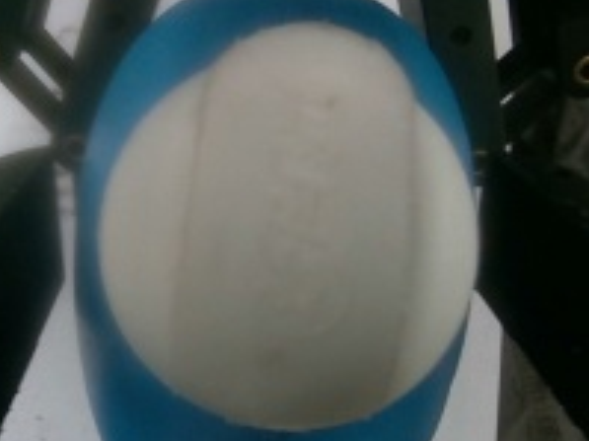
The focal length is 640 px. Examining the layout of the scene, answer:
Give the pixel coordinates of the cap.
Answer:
[288,244]

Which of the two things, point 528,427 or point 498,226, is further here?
point 528,427

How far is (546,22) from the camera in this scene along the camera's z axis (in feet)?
0.29

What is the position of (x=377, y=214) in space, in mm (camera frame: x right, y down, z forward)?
(8, -1, 63)

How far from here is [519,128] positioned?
3.93 inches

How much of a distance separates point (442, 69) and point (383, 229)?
3.2 centimetres

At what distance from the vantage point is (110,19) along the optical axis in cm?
7.9

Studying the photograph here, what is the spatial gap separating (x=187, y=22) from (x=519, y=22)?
4.7 cm

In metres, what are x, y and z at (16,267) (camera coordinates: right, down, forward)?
(-0.047, 0.008, 0.105)

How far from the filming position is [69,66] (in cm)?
8.7

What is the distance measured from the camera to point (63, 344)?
0.33 m

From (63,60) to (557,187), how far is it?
8.1 cm

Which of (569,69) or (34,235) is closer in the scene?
(569,69)

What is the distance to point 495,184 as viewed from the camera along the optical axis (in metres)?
0.12

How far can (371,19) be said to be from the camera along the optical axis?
3.12 inches

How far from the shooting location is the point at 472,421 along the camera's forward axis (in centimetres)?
35.0
